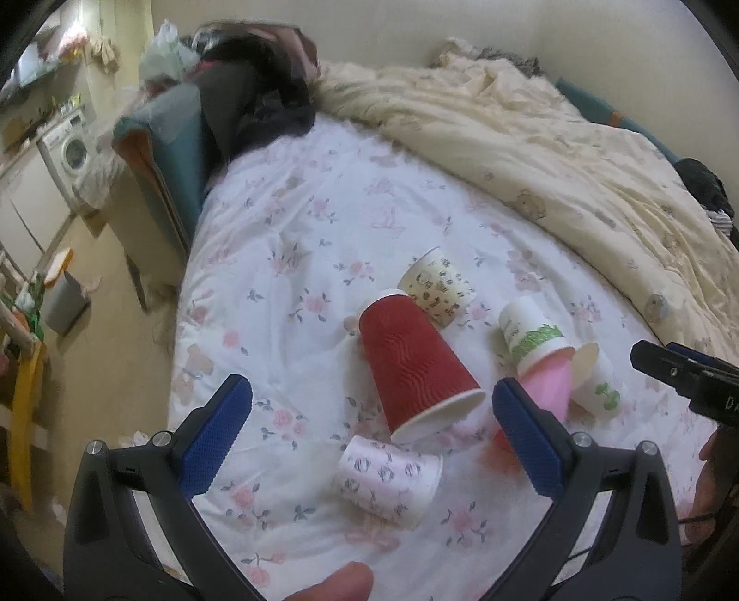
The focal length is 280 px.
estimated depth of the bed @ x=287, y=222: 39 centimetres
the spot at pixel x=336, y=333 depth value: 30 centimetres
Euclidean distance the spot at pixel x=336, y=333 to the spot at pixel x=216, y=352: 13 centimetres
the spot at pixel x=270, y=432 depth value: 23 centimetres
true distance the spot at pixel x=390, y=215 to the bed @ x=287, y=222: 15 centimetres
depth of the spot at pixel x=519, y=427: 8 centimetres
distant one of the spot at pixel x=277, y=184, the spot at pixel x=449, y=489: the spot at pixel x=277, y=184
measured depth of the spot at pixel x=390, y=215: 42 centimetres
